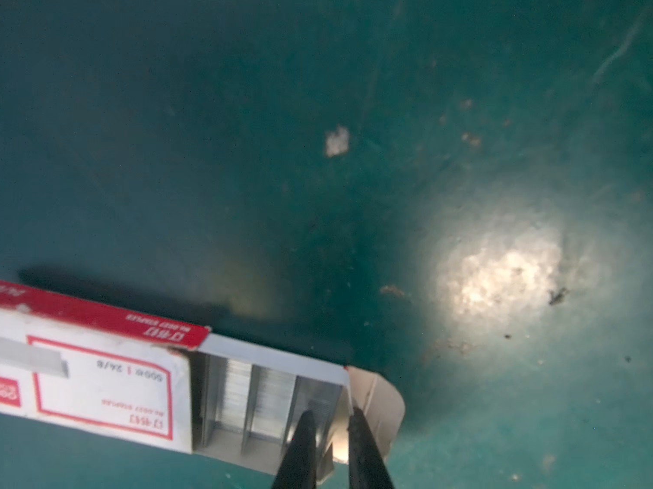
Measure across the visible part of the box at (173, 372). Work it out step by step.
Actual size ≈ 4.1 cm
Edges: (157, 446), (185, 323)
Size in the image = √((185 - 157)² + (446 - 323)²) = 126 px
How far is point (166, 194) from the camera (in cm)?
8.0
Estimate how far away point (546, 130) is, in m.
0.065
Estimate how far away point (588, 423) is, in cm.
8.7
